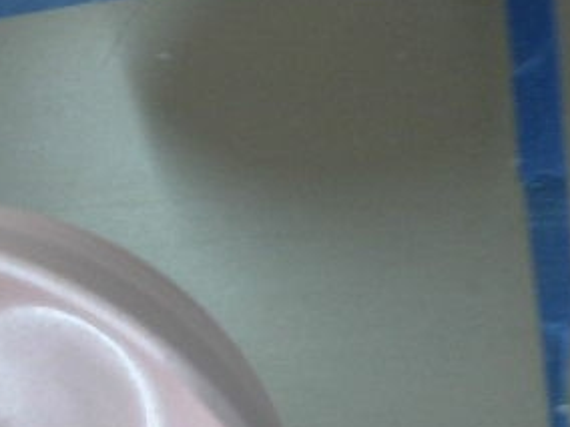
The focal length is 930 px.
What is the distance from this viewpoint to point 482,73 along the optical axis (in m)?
0.208

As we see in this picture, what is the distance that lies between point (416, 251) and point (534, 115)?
0.145ft

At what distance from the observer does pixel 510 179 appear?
0.713ft

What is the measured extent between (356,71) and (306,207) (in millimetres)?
38

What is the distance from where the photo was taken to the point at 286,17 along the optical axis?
211 mm

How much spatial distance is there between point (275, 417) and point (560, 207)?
9.9 centimetres

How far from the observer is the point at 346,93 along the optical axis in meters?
0.216

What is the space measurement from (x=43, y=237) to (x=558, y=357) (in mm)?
142

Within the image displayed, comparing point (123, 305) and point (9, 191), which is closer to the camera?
point (123, 305)

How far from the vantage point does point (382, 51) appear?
0.210 m

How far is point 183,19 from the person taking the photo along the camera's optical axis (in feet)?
0.710

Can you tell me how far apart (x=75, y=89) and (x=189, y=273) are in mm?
57

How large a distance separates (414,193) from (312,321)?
4.6cm

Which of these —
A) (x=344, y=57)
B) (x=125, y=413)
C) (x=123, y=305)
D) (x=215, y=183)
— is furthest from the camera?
(x=215, y=183)

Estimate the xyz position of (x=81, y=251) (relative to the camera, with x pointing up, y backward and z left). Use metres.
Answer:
(-0.006, -0.147, 0.033)

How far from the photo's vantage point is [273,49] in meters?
0.215

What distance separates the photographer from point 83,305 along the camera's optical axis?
0.131m

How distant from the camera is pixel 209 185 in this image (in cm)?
23.4

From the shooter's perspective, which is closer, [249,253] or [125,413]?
[125,413]

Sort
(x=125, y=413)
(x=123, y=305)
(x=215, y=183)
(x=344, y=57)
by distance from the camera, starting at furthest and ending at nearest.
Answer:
(x=215, y=183) > (x=344, y=57) > (x=125, y=413) > (x=123, y=305)

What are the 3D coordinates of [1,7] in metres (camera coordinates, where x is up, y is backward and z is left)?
(0.051, -0.225, 0.070)

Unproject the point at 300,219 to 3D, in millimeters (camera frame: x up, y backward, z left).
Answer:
(-1, -233, -4)
